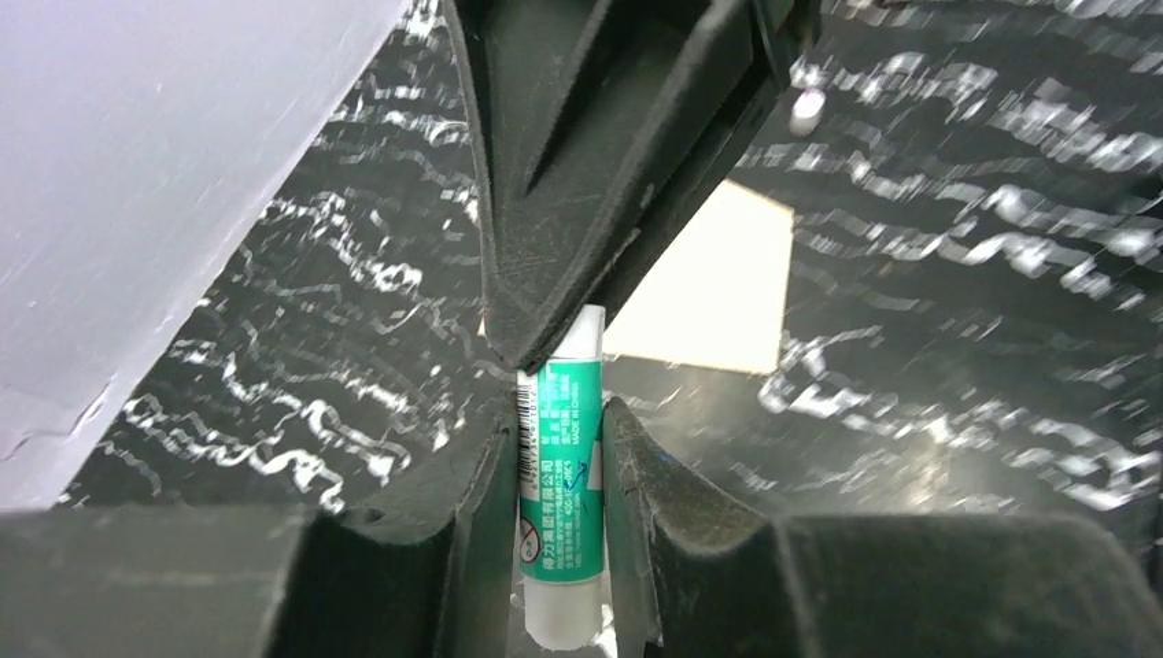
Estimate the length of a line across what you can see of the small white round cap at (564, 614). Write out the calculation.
Actual size: about 1.7 cm
Edge pixels: (525, 614), (600, 614)
Apparent size = 600 - 525 = 75 px
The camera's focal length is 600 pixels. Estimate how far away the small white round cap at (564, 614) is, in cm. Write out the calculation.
Distance from the camera = focal length * actual size / apparent size = 600 * 1.7 / 75 = 13.6 cm
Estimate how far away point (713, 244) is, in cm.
45.2
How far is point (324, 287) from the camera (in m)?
0.515
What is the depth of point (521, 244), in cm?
12.6
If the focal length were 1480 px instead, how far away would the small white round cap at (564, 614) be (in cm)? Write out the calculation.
Distance from the camera = focal length * actual size / apparent size = 1480 * 1.7 / 75 = 33.5 cm
